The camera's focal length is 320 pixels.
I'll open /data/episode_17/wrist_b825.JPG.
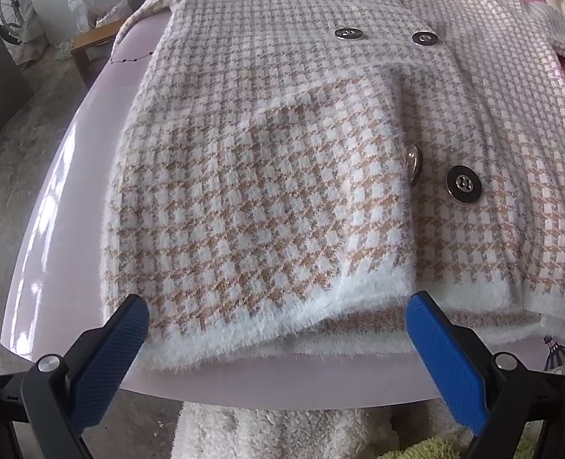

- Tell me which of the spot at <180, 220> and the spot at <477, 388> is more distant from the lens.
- the spot at <180, 220>
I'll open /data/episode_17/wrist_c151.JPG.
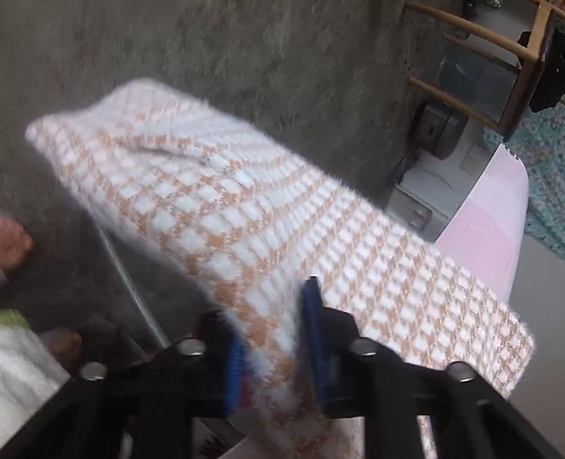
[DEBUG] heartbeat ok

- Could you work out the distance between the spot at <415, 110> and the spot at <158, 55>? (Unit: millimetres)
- 1146 millimetres
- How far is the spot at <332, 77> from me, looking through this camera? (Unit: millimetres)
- 666 millimetres
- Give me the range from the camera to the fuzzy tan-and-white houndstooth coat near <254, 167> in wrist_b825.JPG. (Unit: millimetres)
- 197 millimetres
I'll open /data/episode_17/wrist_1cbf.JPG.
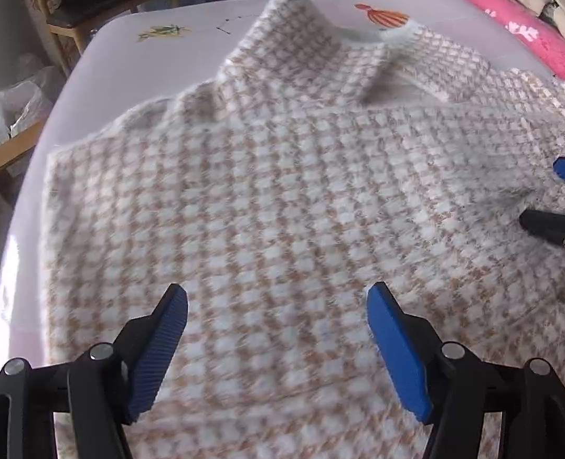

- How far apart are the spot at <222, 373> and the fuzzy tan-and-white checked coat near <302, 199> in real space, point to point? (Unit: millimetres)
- 99 millimetres
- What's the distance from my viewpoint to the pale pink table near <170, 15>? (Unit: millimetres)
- 361 millimetres
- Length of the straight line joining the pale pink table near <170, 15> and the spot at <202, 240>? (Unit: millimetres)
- 382 millimetres
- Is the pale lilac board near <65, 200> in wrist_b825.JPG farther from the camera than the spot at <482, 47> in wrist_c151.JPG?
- no
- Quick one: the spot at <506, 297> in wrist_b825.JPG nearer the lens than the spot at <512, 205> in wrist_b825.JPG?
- yes
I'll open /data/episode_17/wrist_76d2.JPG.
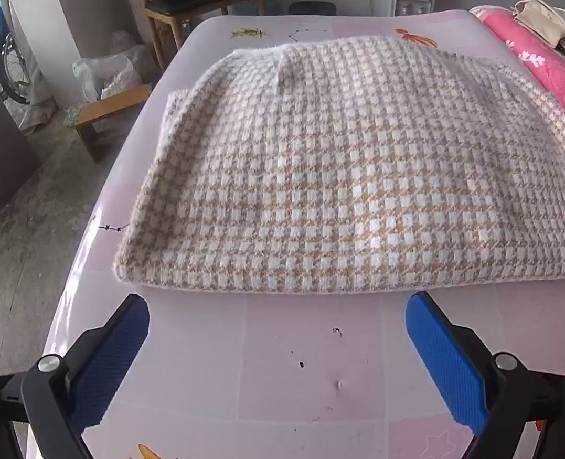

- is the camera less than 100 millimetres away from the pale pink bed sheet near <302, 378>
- no
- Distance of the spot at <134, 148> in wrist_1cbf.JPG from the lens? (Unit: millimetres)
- 182 millimetres
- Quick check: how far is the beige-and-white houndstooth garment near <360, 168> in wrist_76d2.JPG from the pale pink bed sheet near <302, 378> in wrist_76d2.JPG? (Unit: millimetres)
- 156 millimetres
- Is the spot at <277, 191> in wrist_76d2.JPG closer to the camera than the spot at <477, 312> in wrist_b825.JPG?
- no
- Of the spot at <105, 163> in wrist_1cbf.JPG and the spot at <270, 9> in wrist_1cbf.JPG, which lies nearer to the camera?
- the spot at <105, 163> in wrist_1cbf.JPG
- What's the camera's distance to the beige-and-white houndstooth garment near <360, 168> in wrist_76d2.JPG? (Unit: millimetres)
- 235 millimetres
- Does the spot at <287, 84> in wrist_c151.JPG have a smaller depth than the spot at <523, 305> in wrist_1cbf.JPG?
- no
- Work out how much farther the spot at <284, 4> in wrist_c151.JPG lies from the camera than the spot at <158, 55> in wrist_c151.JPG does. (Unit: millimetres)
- 96 millimetres
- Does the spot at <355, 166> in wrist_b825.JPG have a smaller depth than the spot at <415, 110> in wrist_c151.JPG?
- yes
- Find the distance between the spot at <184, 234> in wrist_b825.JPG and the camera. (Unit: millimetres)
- 183 millimetres
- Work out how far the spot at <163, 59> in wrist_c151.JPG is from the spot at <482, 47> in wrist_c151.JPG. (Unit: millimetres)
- 1360 millimetres
